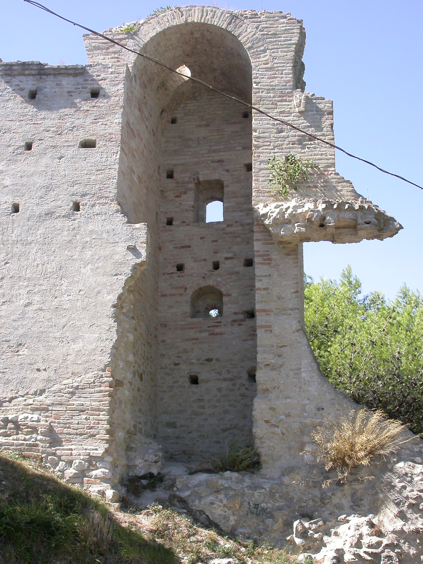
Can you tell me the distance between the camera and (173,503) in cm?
825

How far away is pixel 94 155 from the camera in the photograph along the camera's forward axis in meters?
10.0

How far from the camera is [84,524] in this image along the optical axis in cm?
709

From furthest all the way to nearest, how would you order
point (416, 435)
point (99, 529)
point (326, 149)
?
point (326, 149)
point (416, 435)
point (99, 529)

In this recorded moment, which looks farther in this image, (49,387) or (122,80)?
(122,80)

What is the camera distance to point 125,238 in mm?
9336

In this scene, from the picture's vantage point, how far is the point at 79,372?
862 cm

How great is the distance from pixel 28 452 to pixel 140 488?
1598 millimetres

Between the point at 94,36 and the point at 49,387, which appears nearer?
the point at 49,387

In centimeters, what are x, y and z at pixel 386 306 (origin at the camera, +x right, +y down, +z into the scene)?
(551, 76, 1928)

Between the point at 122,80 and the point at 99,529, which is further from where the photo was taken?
the point at 122,80

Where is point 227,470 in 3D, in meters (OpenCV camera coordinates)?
(0.24, 2.72, 8.86)

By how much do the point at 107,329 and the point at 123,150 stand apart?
320cm

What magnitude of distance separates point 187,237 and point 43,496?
612 cm

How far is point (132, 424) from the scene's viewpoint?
9.33m

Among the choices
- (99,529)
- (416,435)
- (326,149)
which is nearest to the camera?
(99,529)

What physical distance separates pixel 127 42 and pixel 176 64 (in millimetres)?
1403

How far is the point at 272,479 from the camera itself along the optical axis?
852cm

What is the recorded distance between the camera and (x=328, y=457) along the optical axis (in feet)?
27.5

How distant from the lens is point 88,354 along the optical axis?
28.6 ft

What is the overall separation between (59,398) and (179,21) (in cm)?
721

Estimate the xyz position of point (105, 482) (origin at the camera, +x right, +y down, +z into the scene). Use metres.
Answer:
(-1.39, 2.63, 8.05)

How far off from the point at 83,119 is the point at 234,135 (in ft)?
12.0
